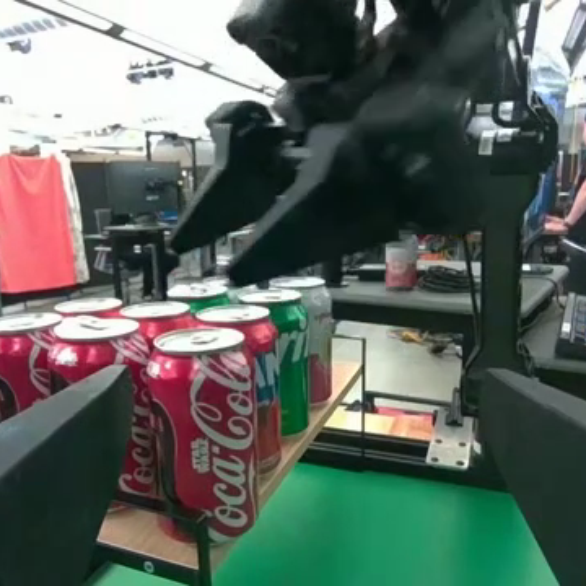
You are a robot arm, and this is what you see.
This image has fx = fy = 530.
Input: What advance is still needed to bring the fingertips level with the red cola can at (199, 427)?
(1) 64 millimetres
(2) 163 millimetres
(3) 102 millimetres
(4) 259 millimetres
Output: 2
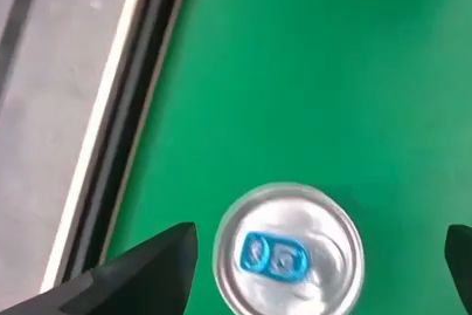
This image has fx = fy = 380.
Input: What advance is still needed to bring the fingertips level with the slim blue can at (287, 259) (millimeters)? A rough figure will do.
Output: 10 millimetres
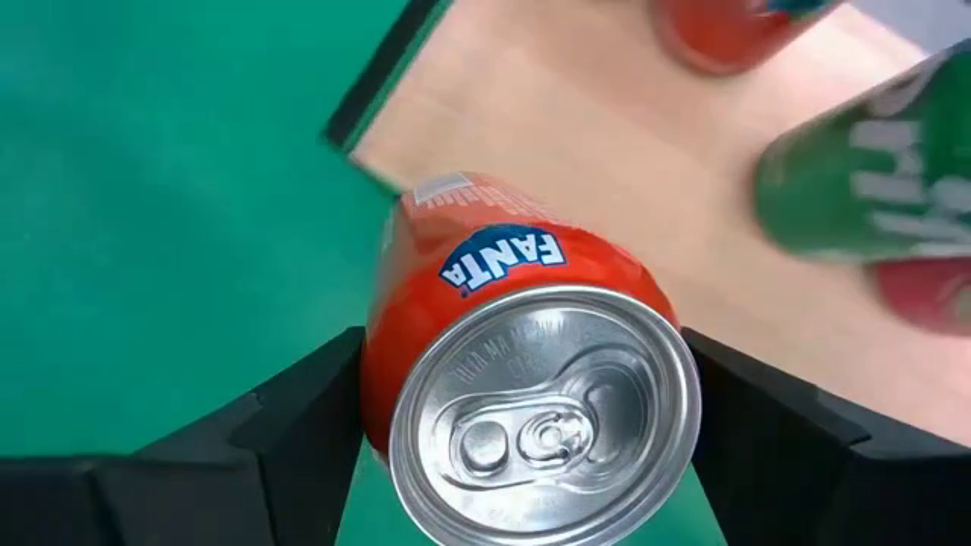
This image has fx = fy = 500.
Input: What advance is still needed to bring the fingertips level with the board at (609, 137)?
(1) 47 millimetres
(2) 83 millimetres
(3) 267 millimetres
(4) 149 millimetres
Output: 4
